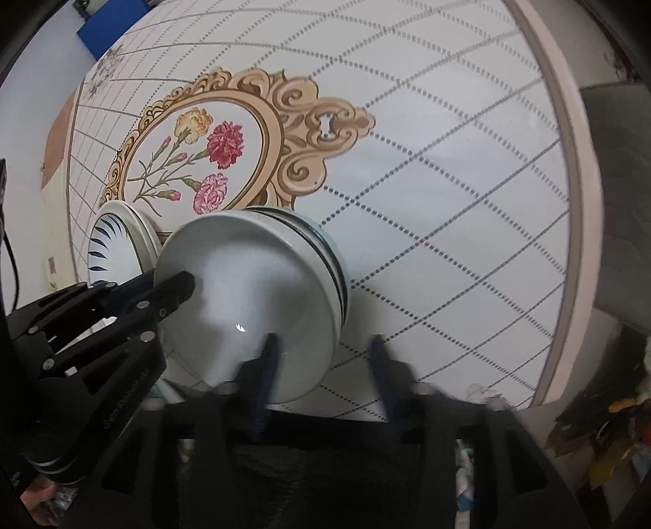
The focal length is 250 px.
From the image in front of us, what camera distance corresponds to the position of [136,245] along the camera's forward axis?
19.8 centimetres

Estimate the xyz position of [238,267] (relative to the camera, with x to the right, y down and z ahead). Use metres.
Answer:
(-0.055, -0.005, 0.152)

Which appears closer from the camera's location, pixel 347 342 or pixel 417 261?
pixel 417 261

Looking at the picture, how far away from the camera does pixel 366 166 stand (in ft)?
0.60

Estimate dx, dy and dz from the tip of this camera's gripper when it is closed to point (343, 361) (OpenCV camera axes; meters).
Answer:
(0.016, 0.046, 0.101)

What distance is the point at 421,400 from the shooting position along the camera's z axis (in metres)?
0.07

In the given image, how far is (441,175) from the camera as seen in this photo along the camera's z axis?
0.17 meters

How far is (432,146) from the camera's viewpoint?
0.541 feet

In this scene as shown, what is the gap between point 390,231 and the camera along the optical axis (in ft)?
0.63

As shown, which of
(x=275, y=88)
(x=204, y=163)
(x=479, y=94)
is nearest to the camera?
(x=479, y=94)

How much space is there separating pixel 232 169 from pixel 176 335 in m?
0.15

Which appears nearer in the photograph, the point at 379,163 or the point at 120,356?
the point at 120,356

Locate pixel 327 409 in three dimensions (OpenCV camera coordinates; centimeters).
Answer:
(0.2, 14.9, 25.0)

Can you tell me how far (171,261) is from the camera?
127 mm

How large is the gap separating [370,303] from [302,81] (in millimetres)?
205

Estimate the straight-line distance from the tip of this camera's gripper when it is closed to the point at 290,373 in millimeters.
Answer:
34

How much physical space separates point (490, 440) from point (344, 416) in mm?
227

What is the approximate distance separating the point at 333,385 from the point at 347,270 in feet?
0.40

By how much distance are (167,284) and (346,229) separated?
138 mm

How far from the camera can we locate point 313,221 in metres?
0.20

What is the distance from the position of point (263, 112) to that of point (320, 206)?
0.340ft

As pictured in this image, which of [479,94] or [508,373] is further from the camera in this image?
[508,373]

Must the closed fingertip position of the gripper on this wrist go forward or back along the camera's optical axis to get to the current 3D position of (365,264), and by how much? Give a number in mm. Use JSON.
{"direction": "forward", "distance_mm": 73}

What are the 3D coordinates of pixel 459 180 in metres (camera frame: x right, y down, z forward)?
(0.105, -0.075, 0.167)

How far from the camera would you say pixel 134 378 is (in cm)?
6.2

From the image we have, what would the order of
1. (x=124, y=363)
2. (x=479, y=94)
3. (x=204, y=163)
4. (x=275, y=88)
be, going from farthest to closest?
(x=204, y=163), (x=275, y=88), (x=479, y=94), (x=124, y=363)

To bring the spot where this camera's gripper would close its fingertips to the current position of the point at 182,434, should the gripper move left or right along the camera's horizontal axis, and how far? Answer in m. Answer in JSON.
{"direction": "left", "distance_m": 0.050}
